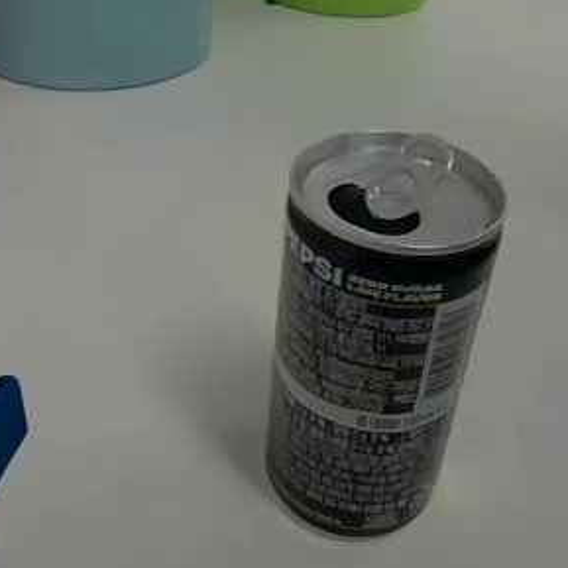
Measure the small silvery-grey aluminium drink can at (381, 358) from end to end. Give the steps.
Physical size ≈ 11.1 cm
Endpoints: (364, 534), (403, 133)
Size in the image = √((403 − 364)² + (534 − 133)²) = 403 px
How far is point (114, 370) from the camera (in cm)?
26.5
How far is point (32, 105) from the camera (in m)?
0.42
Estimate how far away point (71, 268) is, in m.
0.31
